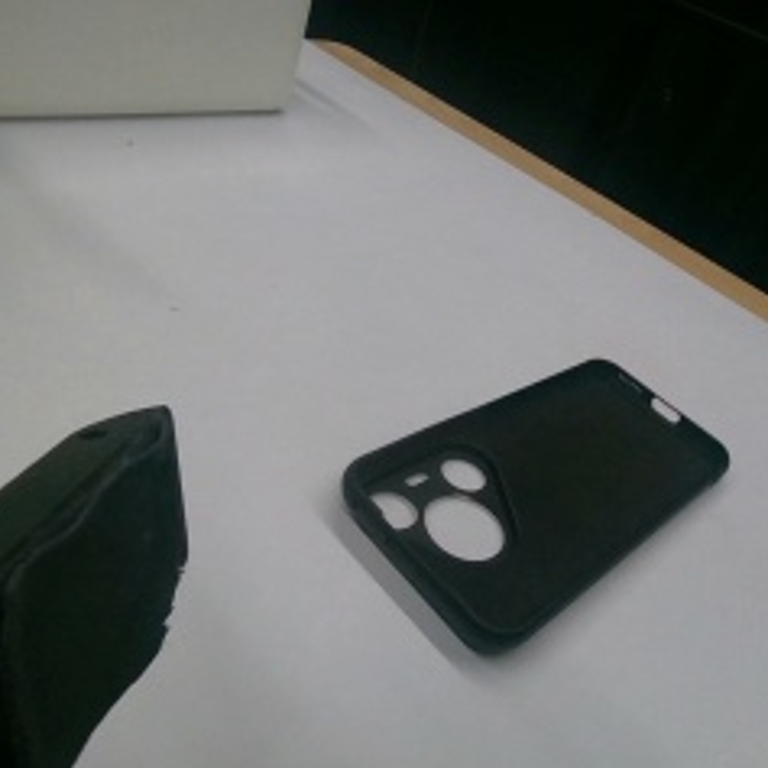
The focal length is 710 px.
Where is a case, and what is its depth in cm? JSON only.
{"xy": [578, 458], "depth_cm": 28.0}
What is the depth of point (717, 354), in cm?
38.7
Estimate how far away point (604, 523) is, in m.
0.26
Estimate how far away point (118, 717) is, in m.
0.17
